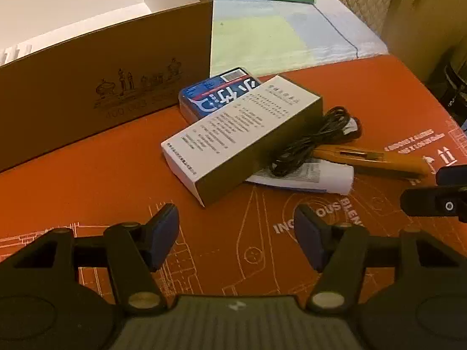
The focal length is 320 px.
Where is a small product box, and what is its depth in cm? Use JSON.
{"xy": [224, 148], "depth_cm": 24.9}
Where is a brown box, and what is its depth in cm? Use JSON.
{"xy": [99, 36], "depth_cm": 22.7}
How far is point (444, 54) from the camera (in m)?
1.086
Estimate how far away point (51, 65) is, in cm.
22.0
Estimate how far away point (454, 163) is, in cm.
31.6
